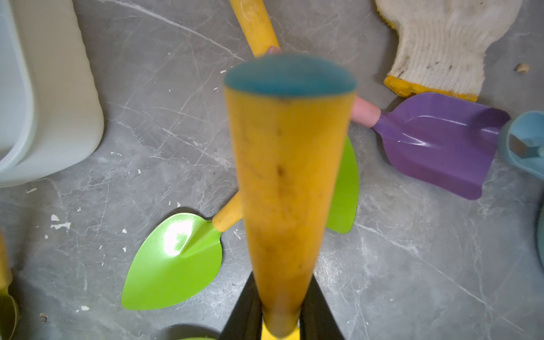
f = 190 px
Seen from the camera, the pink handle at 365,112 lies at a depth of 15.7cm.
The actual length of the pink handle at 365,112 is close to 2.4cm.
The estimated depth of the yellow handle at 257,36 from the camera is 15.4cm.
